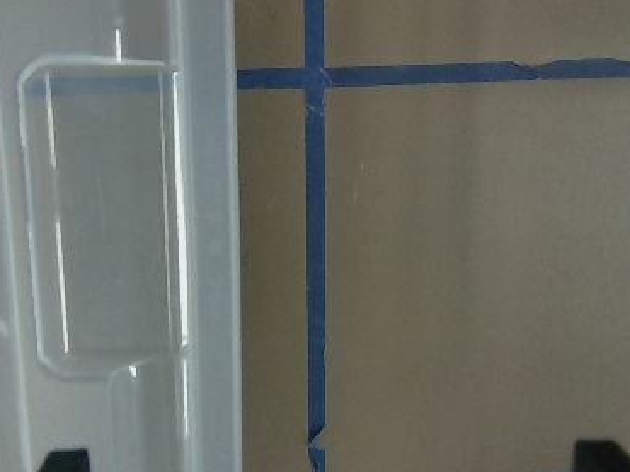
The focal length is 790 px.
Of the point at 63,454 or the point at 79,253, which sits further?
the point at 79,253

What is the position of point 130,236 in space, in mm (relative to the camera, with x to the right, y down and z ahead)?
(-94, 0, 398)

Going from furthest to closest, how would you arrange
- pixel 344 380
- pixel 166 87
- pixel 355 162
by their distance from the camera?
pixel 344 380, pixel 355 162, pixel 166 87

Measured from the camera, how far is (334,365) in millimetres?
436

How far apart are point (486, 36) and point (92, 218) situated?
0.714 feet

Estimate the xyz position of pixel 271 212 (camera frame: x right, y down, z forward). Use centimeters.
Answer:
(-2.2, -1.2, 40.6)

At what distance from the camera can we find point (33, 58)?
366 mm

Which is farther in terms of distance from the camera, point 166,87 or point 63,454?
point 166,87

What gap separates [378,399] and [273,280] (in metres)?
0.092

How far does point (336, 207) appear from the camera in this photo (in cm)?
41.1

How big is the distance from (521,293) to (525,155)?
7.6 cm

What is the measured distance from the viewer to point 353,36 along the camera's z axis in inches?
15.24

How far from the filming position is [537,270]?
0.439m

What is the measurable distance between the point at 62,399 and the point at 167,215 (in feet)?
0.375

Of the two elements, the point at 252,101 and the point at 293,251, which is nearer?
the point at 252,101

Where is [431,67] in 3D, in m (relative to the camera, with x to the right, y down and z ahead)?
(0.059, -0.085, 0.398)

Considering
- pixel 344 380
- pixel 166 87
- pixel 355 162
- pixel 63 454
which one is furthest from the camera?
pixel 344 380

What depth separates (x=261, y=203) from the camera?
15.91 inches

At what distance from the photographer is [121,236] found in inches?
15.63

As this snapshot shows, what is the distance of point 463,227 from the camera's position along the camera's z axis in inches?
16.74

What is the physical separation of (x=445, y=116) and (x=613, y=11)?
0.101m

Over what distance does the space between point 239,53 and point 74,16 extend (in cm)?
8.0

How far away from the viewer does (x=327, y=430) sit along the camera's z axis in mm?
446
